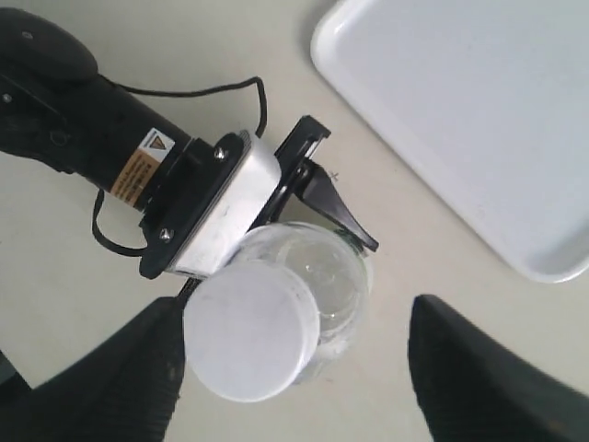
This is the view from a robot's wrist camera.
**Question:** The gripper needs to line up with the white bottle cap; what side-to-side move does that take?
**Answer:** Left 1.4 centimetres.

**Question:** To get the tool pointing straight at the white tray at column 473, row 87, which way do I go and by how much?
**Answer:** Right 13.6 centimetres; up 3.5 centimetres.

**Question:** Determine the axial distance between the fingertips and the white bottle cap.
**Answer:** About 1.0 centimetres.

